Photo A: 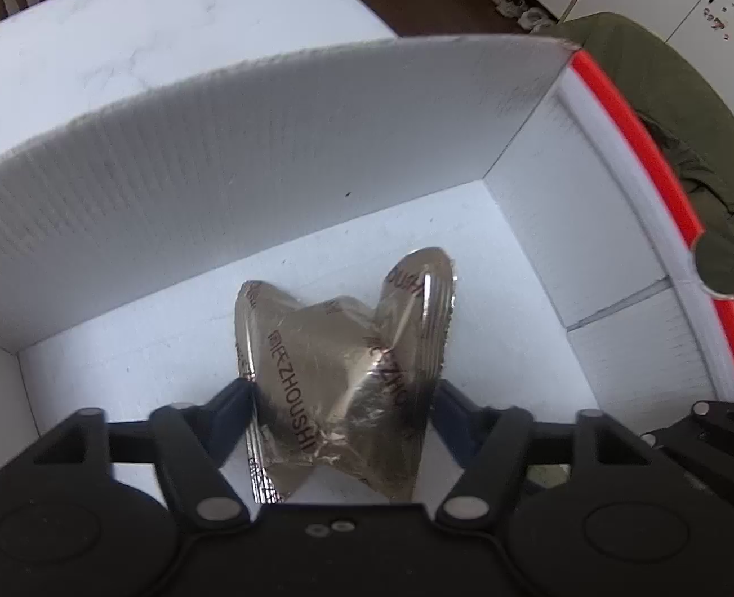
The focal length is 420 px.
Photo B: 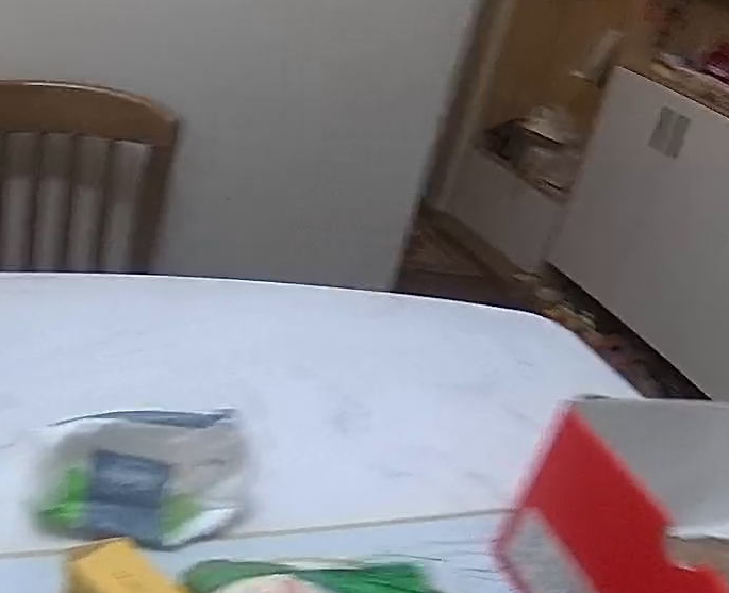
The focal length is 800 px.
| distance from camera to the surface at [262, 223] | 1442 mm |
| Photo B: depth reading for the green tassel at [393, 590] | 392 mm |
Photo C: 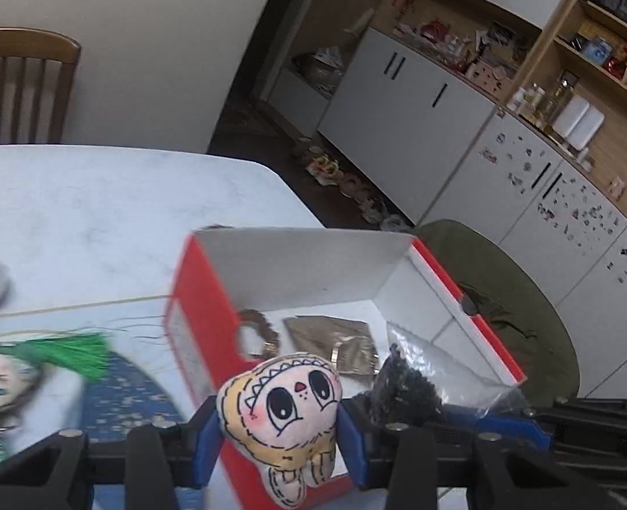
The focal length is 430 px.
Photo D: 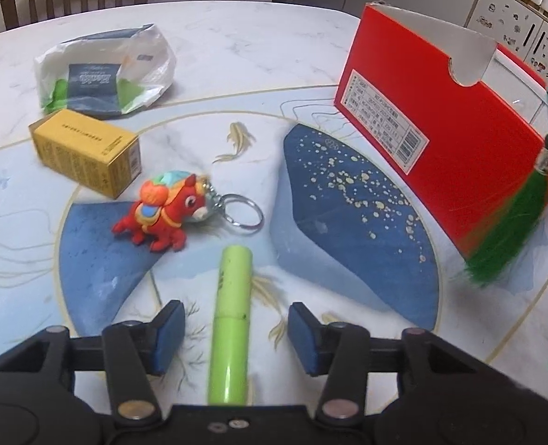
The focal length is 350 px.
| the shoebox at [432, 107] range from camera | 226 mm |
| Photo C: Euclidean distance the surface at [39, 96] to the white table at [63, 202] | 708 mm |
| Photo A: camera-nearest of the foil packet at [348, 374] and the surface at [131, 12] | the foil packet at [348, 374] |
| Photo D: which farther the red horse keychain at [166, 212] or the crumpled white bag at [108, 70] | the crumpled white bag |
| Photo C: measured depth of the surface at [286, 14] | 2831 mm |
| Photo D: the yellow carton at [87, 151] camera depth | 178 mm |
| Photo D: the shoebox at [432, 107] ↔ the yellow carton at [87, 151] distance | 234 mm |
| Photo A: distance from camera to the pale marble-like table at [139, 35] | 225 mm |
